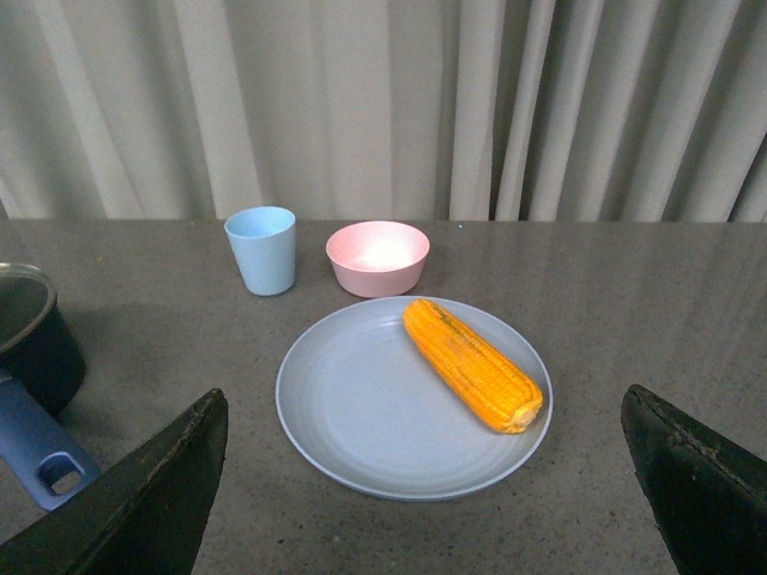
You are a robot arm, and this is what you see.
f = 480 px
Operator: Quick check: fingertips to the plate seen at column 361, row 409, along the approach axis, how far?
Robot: 22.2 cm
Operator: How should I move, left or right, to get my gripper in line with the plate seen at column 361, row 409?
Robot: left
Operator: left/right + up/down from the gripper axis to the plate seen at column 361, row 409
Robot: left by 2.8 cm, then down by 21.5 cm
